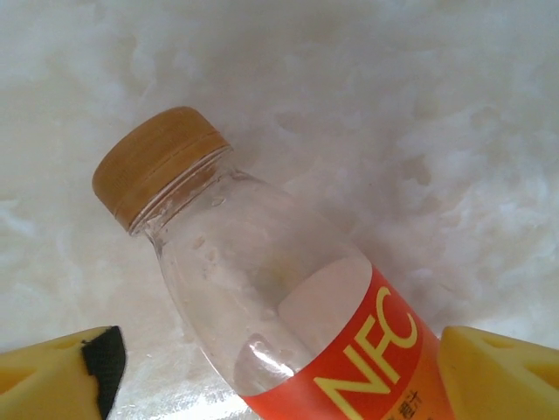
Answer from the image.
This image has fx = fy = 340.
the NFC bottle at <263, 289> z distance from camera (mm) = 88
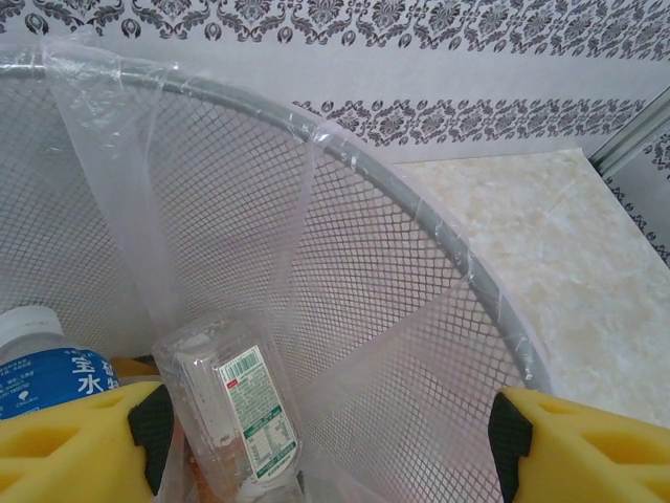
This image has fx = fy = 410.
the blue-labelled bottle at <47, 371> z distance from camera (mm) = 180
